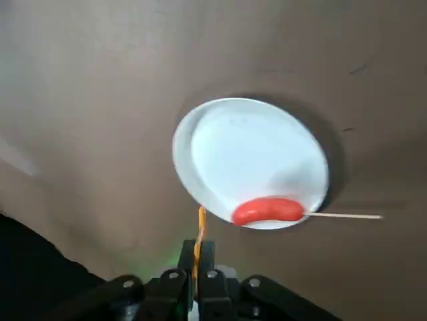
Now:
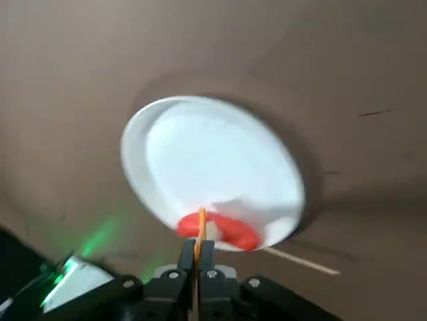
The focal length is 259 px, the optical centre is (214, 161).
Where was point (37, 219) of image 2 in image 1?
[118, 252]
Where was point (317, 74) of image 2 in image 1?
[304, 54]
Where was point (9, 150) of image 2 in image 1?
[90, 193]
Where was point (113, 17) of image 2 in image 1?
[150, 64]
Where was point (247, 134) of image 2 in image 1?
[266, 118]
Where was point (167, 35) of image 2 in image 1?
[189, 63]
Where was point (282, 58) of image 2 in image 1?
[274, 52]
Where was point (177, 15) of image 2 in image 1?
[193, 47]
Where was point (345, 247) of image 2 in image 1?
[385, 198]
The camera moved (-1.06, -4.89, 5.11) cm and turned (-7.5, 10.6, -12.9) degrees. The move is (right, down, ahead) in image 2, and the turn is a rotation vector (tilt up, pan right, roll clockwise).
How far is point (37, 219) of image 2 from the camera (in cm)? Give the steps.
Same point in image 1: (118, 252)
Lens distortion: small
With the camera's turn undone = (118, 252) rotated by (7.5, -10.6, 12.9) degrees = (47, 192)
Disparity in y = 192 - 219 = -27 px
Pixels from centre = 192 - 161 = 31 px
Depth = (focal length × move down - pixels from centre × move ahead) / disparity = (259 × (-4.89) - 31 × 5.11) / (-27) = (-1266.51 - 158.41) / (-27) = -1424.92 / (-27) = 52.8 cm
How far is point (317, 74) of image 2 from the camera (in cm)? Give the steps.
Same point in image 1: (304, 54)
Lens distortion: small
With the camera's turn undone = (304, 54) rotated by (7.5, -10.6, 12.9) degrees = (282, 38)
Disparity in y = 38 - 74 = -36 px
Pixels from centre = 38 - 161 = -123 px
Depth = (focal length × move down - pixels from centre × move ahead) / disparity = (259 × (-4.89) - (-123) × 5.11) / (-36) = (-1266.51 - (-628.53)) / (-36) = -637.98 / (-36) = 17.7 cm
